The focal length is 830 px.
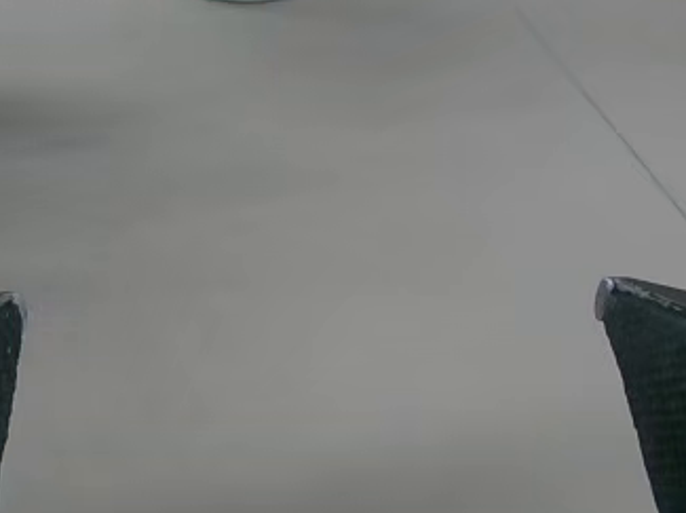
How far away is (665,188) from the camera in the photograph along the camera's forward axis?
0.34 m

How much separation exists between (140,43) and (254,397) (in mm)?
180

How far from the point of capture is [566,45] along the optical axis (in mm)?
401

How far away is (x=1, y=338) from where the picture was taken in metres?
0.09

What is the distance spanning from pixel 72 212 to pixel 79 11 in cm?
12.6

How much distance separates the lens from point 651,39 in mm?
420

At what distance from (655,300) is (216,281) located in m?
0.18

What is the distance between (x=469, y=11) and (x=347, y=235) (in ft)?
0.57

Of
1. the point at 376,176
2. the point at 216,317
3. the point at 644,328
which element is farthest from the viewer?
the point at 376,176

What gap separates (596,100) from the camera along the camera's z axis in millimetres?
374

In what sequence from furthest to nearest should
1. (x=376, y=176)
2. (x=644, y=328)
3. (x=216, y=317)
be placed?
(x=376, y=176), (x=216, y=317), (x=644, y=328)

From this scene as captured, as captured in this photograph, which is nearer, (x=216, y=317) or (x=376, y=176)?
(x=216, y=317)

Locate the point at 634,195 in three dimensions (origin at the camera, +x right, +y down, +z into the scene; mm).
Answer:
(111, -24, 331)

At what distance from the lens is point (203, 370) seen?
23.8 centimetres

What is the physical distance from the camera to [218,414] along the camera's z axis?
0.752 feet

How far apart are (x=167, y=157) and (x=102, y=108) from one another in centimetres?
3.7

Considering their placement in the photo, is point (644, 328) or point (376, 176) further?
point (376, 176)

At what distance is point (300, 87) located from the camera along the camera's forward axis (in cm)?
34.1

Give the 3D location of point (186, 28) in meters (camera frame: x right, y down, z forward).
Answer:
(-0.069, -0.100, 0.356)

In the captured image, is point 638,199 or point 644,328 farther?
point 638,199

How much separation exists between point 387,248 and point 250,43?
0.13 meters

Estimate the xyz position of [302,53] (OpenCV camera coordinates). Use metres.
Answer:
(-0.018, -0.088, 0.357)

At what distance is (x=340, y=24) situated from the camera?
0.38m
